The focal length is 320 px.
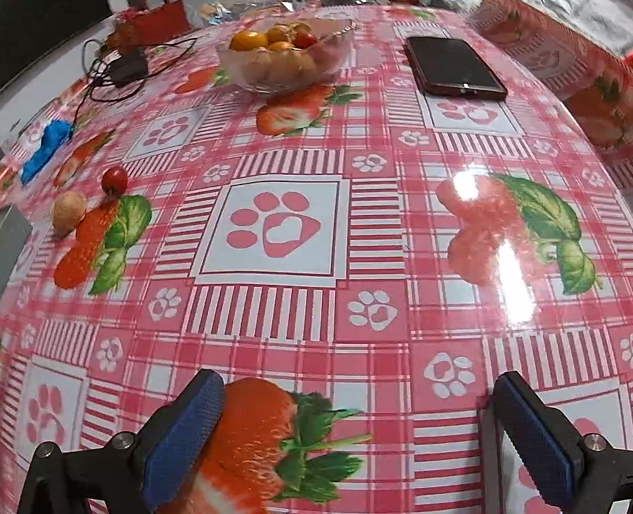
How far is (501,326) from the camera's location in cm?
11.4

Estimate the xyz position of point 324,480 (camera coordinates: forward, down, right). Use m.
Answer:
(0.092, 0.076, 0.000)

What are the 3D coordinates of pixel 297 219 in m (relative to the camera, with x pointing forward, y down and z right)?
(0.163, -0.019, -0.010)

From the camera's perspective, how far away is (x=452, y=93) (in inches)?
8.82

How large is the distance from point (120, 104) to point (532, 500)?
0.53 meters

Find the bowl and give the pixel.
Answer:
(286, 57)

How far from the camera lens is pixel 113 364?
12.9 centimetres

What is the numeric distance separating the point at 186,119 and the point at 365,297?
9.30 inches

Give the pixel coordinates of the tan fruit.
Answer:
[68,207]

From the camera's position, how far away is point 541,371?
9.9 cm

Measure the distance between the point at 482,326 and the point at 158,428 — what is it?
0.398 feet

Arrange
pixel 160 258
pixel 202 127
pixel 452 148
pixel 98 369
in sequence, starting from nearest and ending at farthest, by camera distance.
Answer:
pixel 98 369 → pixel 160 258 → pixel 452 148 → pixel 202 127

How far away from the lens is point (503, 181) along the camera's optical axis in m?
0.16

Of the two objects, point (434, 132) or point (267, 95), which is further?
point (267, 95)

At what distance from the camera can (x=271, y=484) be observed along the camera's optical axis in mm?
92

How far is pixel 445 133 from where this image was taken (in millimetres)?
194

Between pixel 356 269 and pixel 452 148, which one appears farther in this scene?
pixel 452 148

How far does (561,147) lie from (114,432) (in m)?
0.32

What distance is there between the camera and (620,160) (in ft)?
0.50
